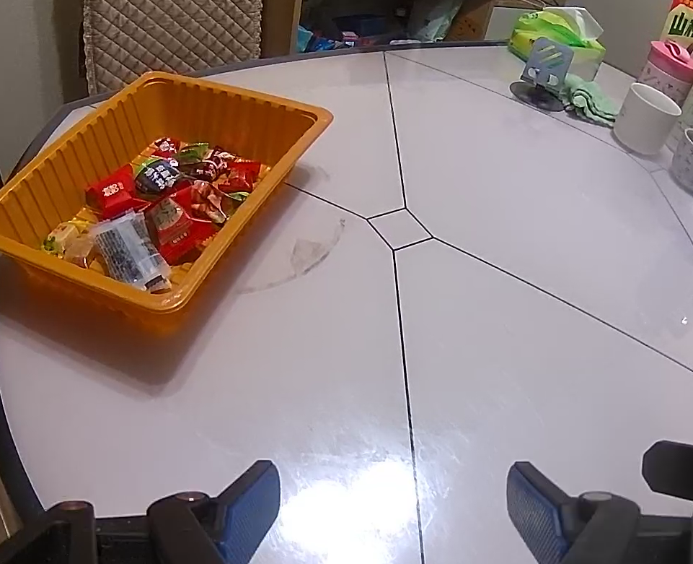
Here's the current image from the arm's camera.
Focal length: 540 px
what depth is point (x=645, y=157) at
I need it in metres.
0.690 m

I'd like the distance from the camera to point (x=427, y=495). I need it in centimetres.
32.1 cm

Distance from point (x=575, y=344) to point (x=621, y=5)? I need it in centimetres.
134.9 cm

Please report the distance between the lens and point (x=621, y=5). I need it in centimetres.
126.6 cm

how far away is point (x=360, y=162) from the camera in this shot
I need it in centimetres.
55.8 cm

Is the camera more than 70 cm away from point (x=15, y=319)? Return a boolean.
False

